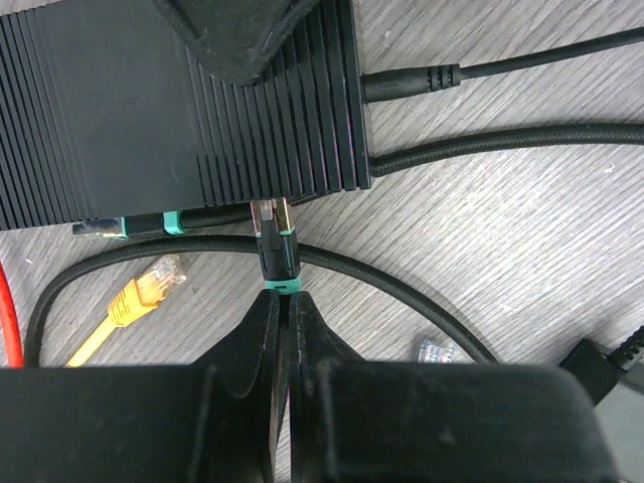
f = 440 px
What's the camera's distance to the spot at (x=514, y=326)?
16.7 cm.
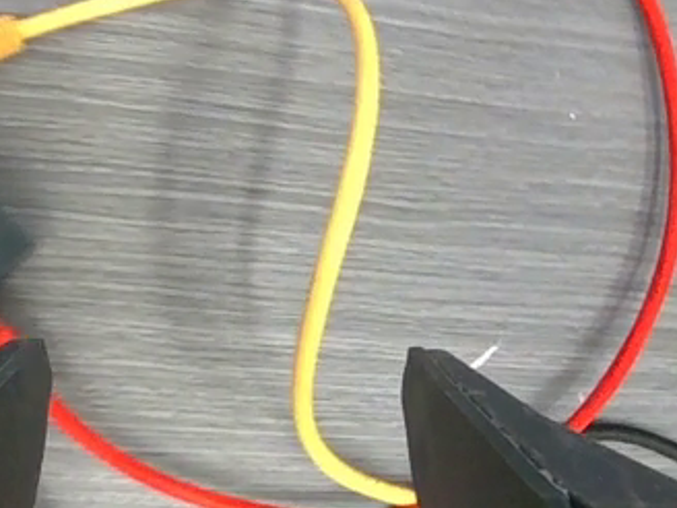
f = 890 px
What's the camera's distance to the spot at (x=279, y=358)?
29.6 cm.
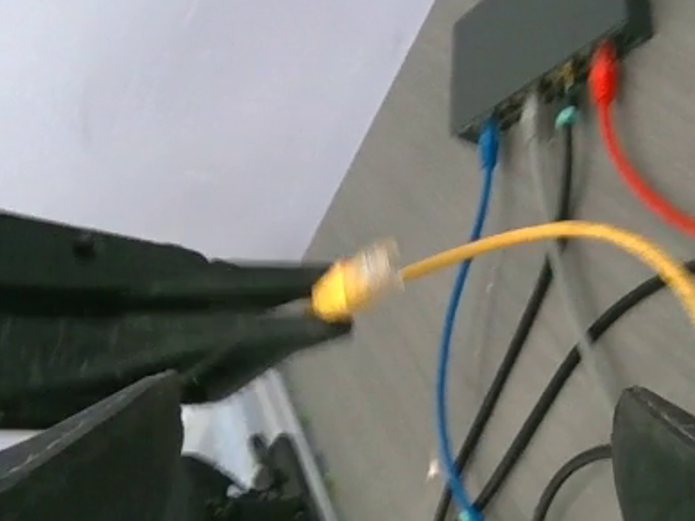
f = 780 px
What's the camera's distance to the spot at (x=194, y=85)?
74.5 cm.
